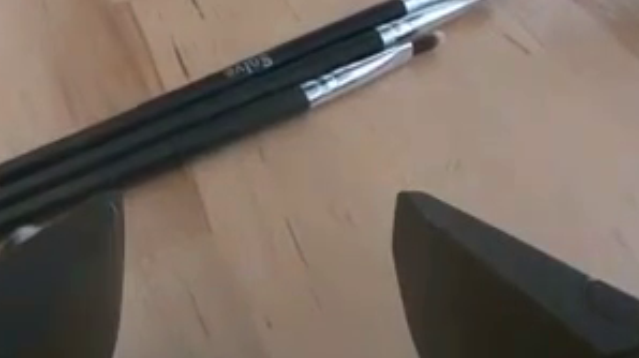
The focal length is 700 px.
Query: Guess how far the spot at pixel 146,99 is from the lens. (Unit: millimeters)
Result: approx. 156 millimeters
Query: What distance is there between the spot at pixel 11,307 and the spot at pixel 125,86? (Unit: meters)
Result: approx. 0.100 meters
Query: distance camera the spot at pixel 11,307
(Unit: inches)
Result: approx. 2.5 inches
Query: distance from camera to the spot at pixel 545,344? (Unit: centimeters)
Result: approx. 7.6 centimeters
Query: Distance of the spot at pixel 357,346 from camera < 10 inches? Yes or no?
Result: yes
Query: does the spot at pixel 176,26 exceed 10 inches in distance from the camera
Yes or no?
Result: no
